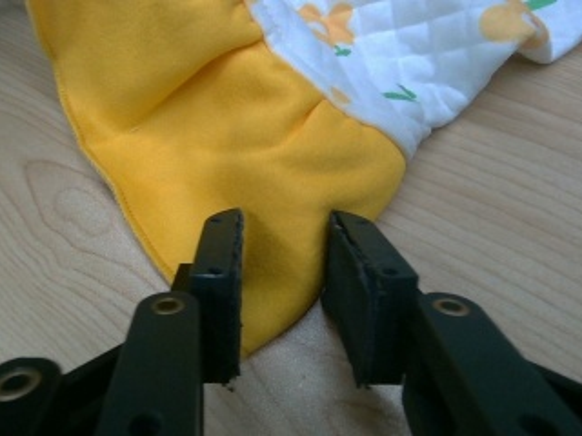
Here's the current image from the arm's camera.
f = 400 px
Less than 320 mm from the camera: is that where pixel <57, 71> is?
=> yes
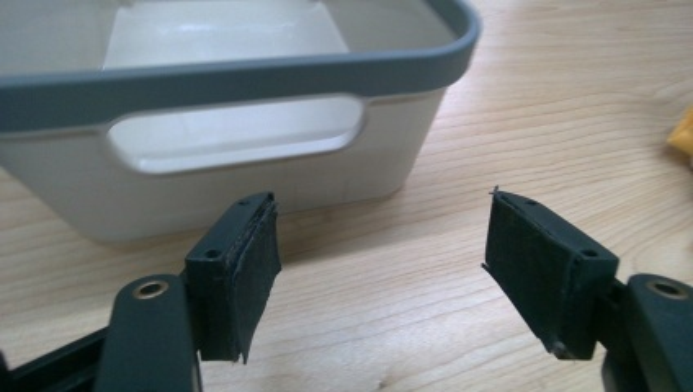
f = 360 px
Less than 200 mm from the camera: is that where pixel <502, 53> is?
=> no
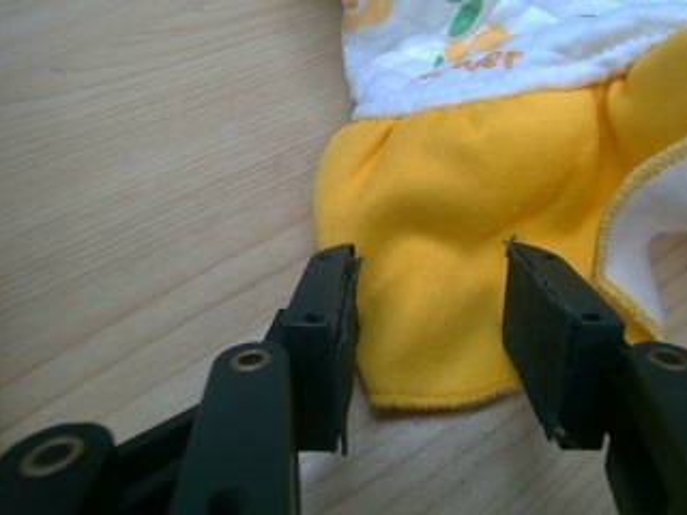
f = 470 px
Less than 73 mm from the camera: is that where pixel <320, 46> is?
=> no
